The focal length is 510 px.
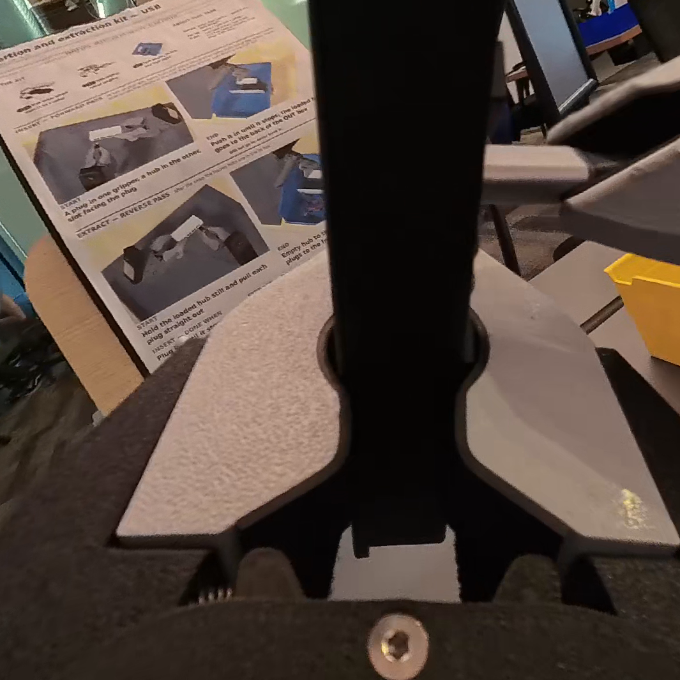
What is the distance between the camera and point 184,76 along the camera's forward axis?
493 millimetres

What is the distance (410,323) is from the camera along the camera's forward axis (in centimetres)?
7.9

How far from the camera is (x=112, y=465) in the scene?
7.7 centimetres

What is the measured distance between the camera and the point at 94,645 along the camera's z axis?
2.35 inches

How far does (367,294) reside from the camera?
7.6cm

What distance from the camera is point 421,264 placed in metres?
0.072

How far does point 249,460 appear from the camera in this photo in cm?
7.6

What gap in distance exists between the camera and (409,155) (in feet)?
0.204

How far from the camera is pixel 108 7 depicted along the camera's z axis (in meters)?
3.634
